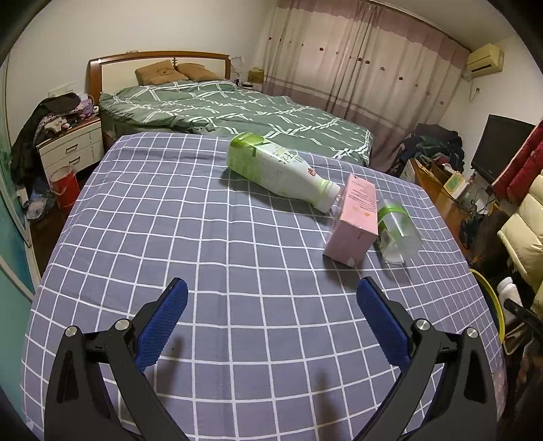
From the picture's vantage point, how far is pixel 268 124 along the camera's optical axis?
1.068 metres

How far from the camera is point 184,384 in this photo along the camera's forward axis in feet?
0.310

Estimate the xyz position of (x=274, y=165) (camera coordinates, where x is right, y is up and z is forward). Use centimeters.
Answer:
(0.6, 6.8, 24.0)

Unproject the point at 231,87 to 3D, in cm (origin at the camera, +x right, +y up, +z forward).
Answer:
(-41.3, 151.2, 193.7)

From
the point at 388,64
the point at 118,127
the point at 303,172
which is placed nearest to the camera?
the point at 303,172

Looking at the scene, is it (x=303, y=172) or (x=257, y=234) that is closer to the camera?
(x=257, y=234)

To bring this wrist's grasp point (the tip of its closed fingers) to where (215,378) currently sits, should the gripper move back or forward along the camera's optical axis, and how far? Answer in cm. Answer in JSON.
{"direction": "back", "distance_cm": 2.7}

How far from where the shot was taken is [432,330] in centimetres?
5.5

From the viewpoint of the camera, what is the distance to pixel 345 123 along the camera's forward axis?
174.2 cm

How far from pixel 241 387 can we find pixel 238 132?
0.958m

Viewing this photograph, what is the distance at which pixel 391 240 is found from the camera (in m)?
0.203

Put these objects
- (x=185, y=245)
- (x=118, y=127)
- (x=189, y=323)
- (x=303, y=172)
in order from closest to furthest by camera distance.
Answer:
(x=189, y=323) → (x=185, y=245) → (x=303, y=172) → (x=118, y=127)

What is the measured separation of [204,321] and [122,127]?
4.699ft

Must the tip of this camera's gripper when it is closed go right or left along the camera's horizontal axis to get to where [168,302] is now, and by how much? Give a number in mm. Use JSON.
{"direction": "left", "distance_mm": 47}

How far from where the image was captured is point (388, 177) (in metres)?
0.367

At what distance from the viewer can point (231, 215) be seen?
8.69 inches

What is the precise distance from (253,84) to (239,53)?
60.0 centimetres

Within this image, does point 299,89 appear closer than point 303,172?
No

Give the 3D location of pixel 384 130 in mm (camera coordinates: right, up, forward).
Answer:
(1543, 1254, 2290)

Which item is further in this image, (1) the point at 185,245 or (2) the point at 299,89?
(2) the point at 299,89

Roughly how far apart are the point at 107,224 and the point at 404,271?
1.122 feet

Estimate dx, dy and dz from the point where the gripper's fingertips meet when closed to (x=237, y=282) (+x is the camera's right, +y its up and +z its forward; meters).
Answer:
(-0.025, -0.013, 0.033)

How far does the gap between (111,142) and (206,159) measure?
4.822ft

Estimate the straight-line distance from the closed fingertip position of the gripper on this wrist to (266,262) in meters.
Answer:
0.054

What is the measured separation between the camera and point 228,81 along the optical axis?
78.18 inches

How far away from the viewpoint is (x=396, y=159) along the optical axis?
7.214ft

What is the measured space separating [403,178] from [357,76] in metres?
1.587
